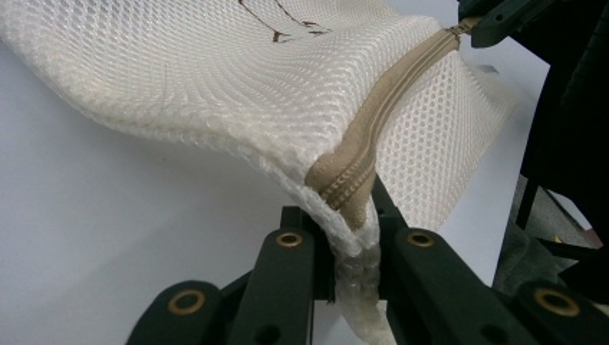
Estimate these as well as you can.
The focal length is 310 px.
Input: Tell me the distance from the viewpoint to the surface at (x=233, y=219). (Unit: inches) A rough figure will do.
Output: 5
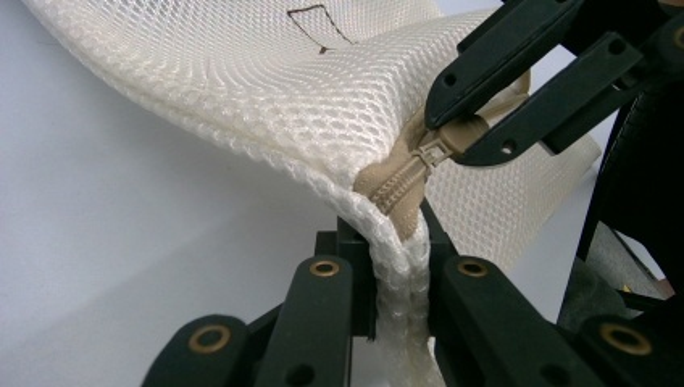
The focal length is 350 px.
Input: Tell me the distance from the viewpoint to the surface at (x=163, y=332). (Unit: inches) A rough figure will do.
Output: 4
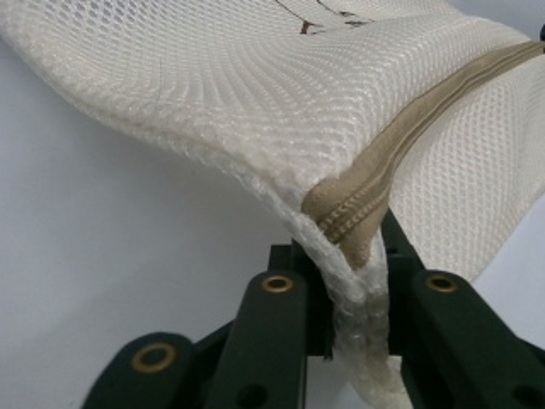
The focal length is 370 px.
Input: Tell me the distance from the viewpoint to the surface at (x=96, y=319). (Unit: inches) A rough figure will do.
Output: 4
